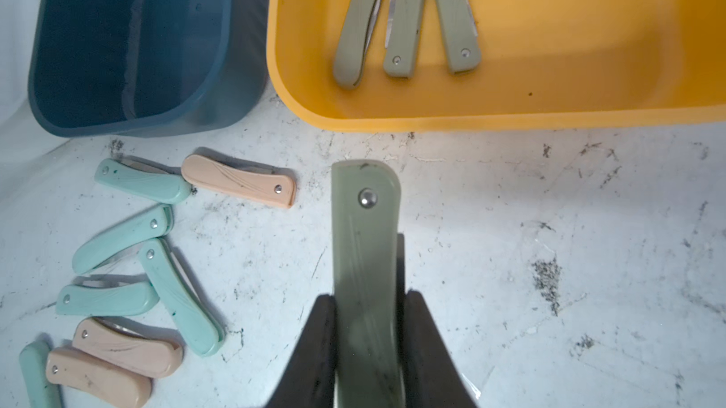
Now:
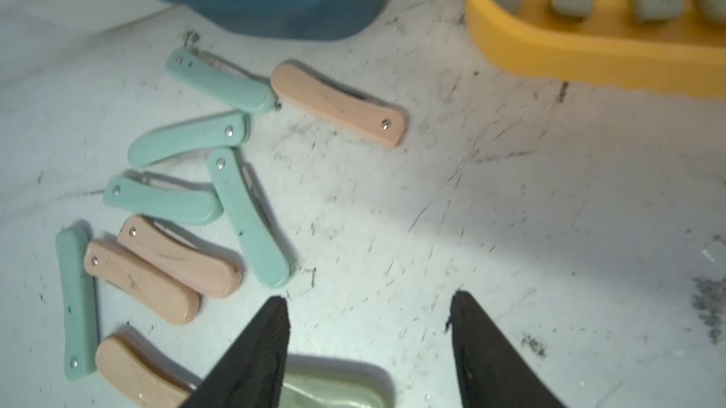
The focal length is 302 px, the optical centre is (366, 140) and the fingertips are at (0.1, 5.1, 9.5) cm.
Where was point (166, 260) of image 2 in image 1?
[116, 354]
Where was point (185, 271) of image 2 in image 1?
[132, 360]
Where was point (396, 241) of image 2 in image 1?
[304, 288]
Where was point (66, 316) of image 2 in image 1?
out of view
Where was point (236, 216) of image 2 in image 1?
[168, 298]
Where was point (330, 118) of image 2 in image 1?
[233, 194]
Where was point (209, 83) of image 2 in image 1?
[132, 185]
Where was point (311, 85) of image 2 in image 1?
[214, 168]
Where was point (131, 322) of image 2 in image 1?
out of view
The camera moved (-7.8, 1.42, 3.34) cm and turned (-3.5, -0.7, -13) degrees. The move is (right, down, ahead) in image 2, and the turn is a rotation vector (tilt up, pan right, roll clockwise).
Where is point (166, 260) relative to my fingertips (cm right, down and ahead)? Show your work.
Match in image 1: (116, 354)
Lens distortion: small
Corrected for the turn = (116, 354) rotated by (3.5, 0.7, 13) degrees = (93, 268)
Disparity in x = 93 − 166 = -73 px
Pixels from centre = 93 − 366 = -273 px
Depth = (focal length × move right − pixels from centre × move ahead) / disparity = (302 × (-7.8) − (-273) × 3.34) / (-73) = (-2355.6 − (-911.82)) / (-73) = -1443.78 / (-73) = 19.8 cm
Right of the camera ≈ -13.1 cm
Down from the camera ≈ 7.4 cm
From the fingertips = (right, down, depth) − fingertips = (-13.1, 7.4, 19.8) − (0.1, 5.1, 9.5) = (-13.2, 2.3, 10.3) cm
If I closed now, would that point be between the fingertips? no
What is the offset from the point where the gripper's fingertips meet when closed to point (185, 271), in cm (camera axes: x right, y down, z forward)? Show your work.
Match in image 1: (132, 360)
Lens distortion: small
Corrected for the turn = (132, 360) rotated by (3.5, 0.7, 13) degrees = (107, 277)
Disparity in x = 107 − 185 = -78 px
Pixels from centre = 107 − 366 = -259 px
Depth = (focal length × move right − pixels from centre × move ahead) / disparity = (302 × (-7.8) − (-259) × 3.34) / (-78) = (-2355.6 − (-865.06)) / (-78) = -1490.54 / (-78) = 19.1 cm
Right of the camera ≈ -11.4 cm
Down from the camera ≈ 7.8 cm
From the fingertips = (right, down, depth) − fingertips = (-11.4, 7.8, 19.1) − (0.1, 5.1, 9.5) = (-11.5, 2.7, 9.6) cm
If I closed now, would that point be between the fingertips? no
